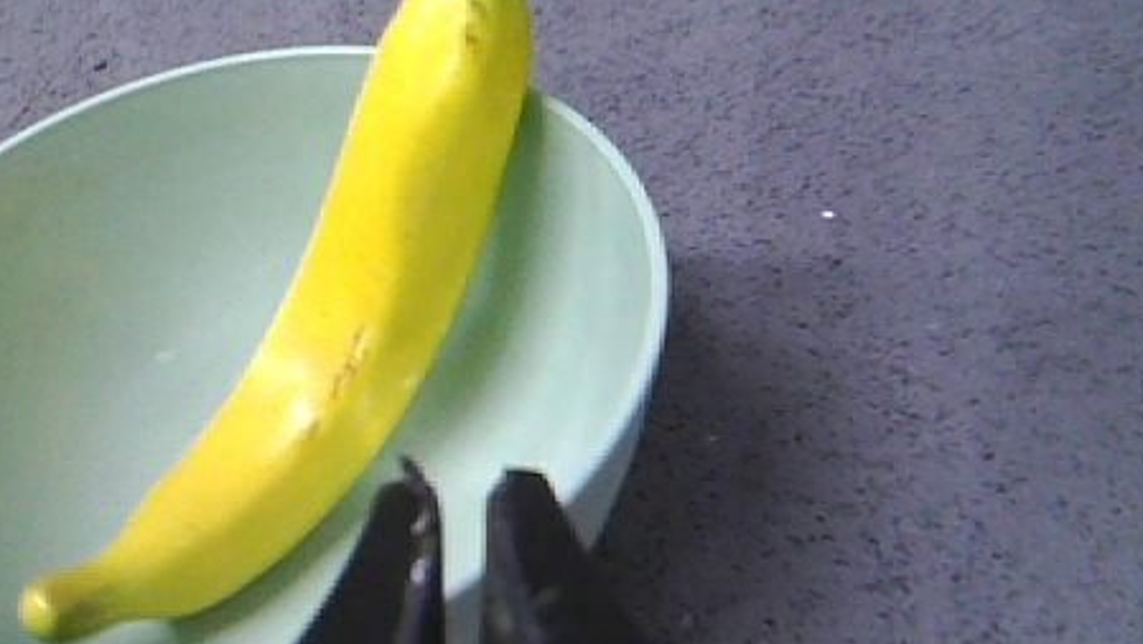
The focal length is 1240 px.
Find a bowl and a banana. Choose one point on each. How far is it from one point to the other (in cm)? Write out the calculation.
Bowl: at (44, 334), depth ≈ 35.2 cm
Banana: at (350, 347), depth ≈ 31.5 cm
Offset across the image ≈ 8.8 cm
Depth offset = 35.2 - 31.5 = 3.7 cm
Total distance = √(offset across the image² + depth offset²) = √(8.8² + 3.7²) = 9.5 cm
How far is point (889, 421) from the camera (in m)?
0.342
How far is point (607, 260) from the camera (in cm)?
29.8
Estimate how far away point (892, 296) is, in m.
0.377
